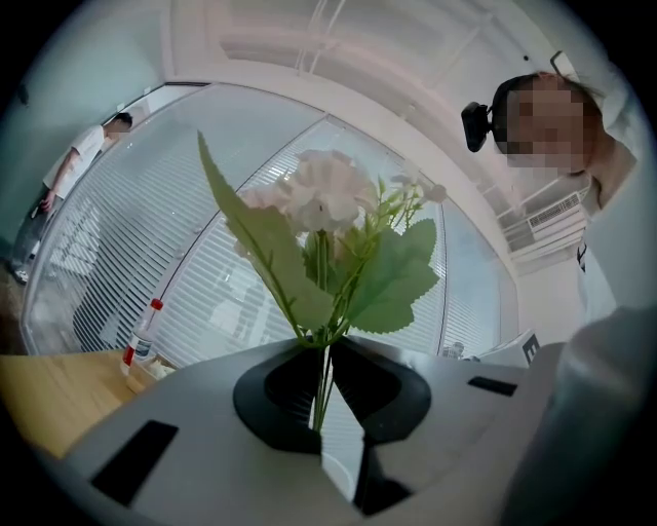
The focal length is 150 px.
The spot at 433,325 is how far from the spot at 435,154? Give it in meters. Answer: 1.807 meters
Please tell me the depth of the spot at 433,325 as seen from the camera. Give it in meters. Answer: 0.630 meters
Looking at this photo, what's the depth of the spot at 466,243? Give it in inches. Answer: 37.9 inches
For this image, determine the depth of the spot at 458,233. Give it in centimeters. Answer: 95.3 centimeters
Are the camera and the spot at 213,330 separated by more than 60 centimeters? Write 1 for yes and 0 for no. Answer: 0
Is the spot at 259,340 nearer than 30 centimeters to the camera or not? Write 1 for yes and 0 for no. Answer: 0
